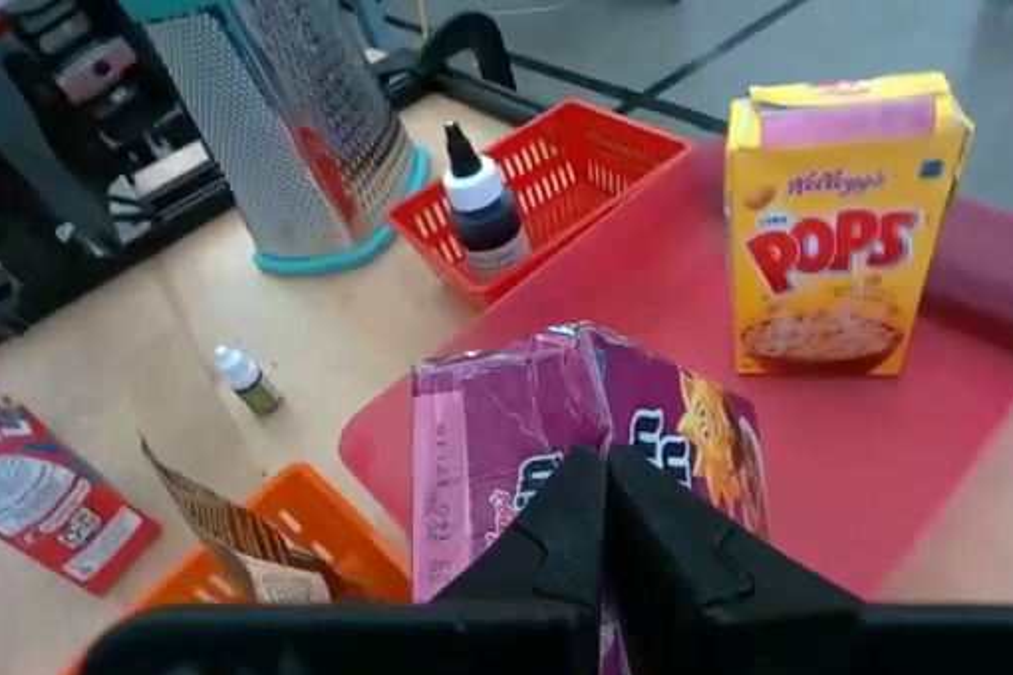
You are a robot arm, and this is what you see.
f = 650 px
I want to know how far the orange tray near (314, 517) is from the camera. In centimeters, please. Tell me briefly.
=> The estimated depth of the orange tray near (314, 517) from the camera is 27.4 cm.
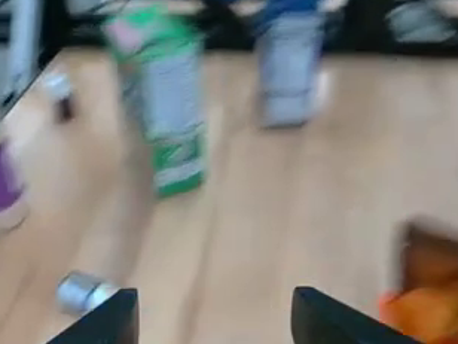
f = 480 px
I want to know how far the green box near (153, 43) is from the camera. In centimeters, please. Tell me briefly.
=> The estimated depth of the green box near (153, 43) from the camera is 30.6 cm.
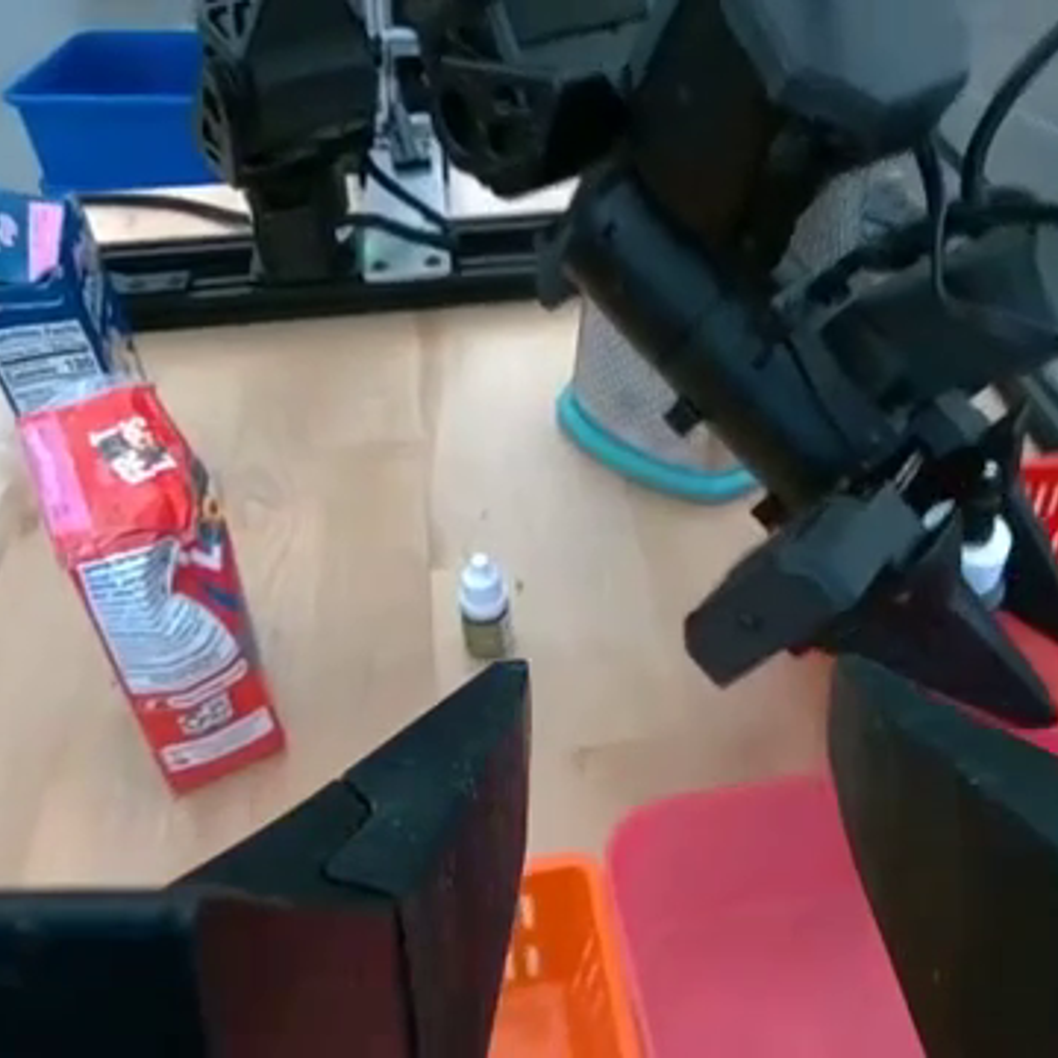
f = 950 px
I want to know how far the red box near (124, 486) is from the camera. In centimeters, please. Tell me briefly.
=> The estimated depth of the red box near (124, 486) from the camera is 27.2 cm.
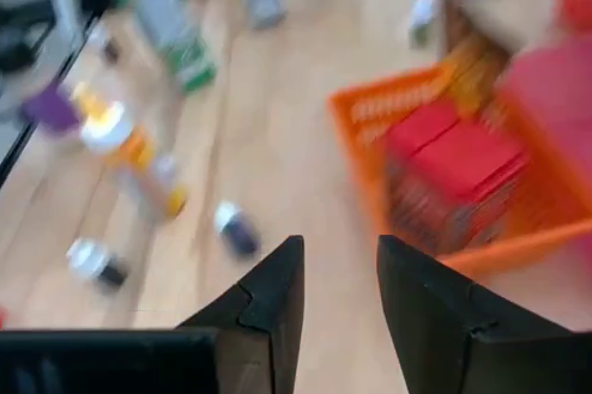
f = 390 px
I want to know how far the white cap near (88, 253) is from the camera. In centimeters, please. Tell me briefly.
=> The estimated depth of the white cap near (88, 253) from the camera is 26.0 cm.
